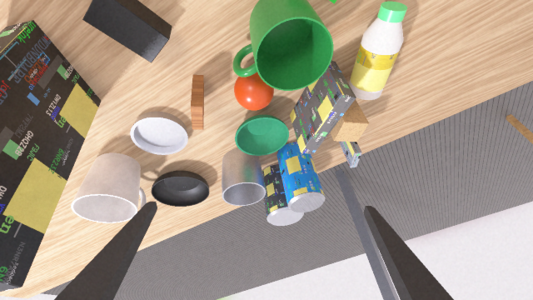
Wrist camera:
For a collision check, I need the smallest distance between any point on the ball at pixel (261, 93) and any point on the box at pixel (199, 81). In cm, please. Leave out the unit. 4.2
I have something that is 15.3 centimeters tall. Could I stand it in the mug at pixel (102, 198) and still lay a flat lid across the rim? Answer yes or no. No
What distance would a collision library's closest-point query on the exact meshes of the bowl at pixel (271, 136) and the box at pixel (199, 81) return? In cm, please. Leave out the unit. 6.2
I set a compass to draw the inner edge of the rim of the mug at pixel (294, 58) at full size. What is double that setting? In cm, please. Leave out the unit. 8.2
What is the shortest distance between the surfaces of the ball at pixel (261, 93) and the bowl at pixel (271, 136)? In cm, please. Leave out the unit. 2.1
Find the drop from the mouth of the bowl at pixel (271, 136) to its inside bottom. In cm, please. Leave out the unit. 2.8
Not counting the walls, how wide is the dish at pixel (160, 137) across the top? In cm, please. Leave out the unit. 7.9
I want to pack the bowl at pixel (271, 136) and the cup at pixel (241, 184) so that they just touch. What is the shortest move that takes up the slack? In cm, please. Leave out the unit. 1.7
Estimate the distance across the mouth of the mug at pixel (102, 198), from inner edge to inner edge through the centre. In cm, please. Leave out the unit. 9.0
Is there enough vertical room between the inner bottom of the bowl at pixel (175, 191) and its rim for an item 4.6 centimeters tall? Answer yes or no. No
